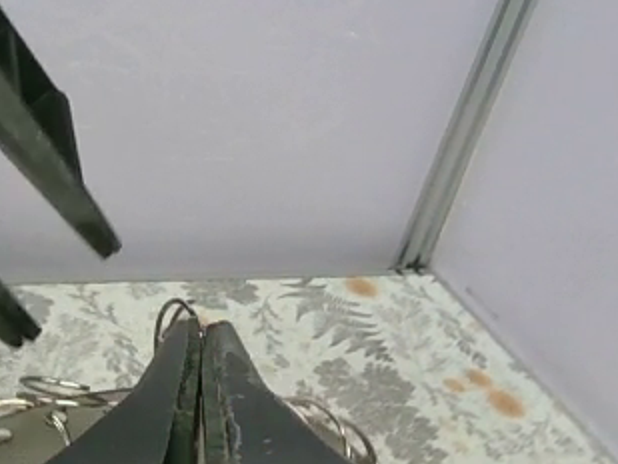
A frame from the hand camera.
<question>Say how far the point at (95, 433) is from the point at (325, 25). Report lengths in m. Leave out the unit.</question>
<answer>0.796</answer>
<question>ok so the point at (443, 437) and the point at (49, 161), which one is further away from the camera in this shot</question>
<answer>point at (443, 437)</answer>
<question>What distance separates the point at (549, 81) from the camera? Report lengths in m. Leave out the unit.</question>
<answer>0.904</answer>
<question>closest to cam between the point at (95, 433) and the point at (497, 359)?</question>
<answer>point at (95, 433)</answer>
